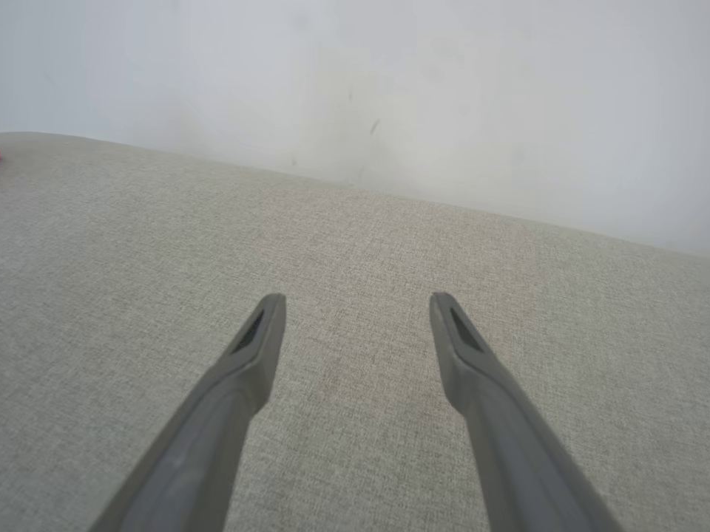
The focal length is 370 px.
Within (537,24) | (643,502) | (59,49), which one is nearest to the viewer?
(643,502)

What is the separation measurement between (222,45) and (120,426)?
451 millimetres

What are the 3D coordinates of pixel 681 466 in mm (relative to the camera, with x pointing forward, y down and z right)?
(133, 79, 129)

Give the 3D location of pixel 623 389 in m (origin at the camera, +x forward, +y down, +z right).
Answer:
(0.159, 0.057, 0.122)

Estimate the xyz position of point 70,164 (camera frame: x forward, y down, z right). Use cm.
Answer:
(32.7, -9.1, -25.5)

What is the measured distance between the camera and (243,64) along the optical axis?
44.7cm

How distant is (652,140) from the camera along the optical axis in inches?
13.69

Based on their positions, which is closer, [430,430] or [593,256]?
[430,430]

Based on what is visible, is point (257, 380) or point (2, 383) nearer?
point (257, 380)

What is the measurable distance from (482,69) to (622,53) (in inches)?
4.96

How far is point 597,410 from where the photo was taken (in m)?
0.151

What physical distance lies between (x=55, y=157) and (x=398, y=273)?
34.7cm

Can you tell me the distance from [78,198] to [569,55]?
442 mm

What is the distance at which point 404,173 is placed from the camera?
0.461 metres

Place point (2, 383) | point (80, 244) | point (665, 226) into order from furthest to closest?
point (665, 226)
point (80, 244)
point (2, 383)

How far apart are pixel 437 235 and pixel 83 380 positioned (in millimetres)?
213

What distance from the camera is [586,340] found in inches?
7.13

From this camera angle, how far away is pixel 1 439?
0.137m

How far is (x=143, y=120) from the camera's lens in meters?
0.547

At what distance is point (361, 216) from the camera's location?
27.5 centimetres

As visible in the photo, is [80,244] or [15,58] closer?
[80,244]

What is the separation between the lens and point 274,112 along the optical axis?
18.59 inches

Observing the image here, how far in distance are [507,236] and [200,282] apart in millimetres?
210
